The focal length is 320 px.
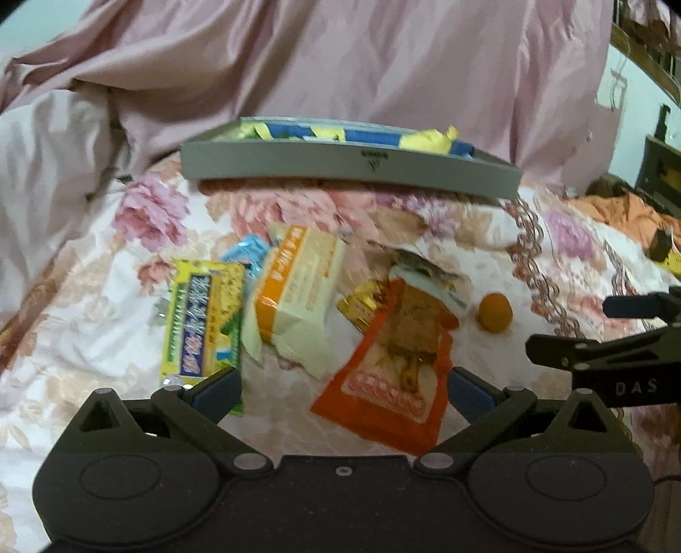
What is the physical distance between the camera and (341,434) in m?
0.178

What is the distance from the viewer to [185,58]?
0.288m

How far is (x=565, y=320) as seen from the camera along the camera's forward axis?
10.77 inches

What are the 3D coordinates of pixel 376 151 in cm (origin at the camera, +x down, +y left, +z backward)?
(-12.5, -2.9, -26.1)

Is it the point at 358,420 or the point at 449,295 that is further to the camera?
the point at 449,295

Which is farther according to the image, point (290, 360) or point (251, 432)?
point (290, 360)

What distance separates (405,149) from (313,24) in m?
0.430

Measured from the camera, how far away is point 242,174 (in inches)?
10.55

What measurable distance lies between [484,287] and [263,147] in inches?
9.99

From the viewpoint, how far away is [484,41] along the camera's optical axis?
0.431m

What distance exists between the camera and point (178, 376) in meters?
0.173

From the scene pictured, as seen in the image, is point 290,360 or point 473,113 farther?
point 473,113

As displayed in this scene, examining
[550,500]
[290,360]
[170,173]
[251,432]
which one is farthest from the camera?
[170,173]

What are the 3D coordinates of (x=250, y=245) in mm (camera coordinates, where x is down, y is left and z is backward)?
(-45, 88, -291)

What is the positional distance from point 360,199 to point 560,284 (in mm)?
249

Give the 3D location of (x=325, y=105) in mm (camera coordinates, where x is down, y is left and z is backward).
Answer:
(-349, 34, -518)

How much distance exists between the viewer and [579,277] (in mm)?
324

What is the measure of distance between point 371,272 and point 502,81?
584mm

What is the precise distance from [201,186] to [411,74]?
43.9cm

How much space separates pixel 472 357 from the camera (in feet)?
0.775

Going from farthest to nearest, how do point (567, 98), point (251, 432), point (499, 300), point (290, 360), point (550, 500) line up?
1. point (567, 98)
2. point (499, 300)
3. point (290, 360)
4. point (251, 432)
5. point (550, 500)

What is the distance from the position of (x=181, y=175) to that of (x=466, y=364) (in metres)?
0.333

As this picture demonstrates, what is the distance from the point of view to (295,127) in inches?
17.96
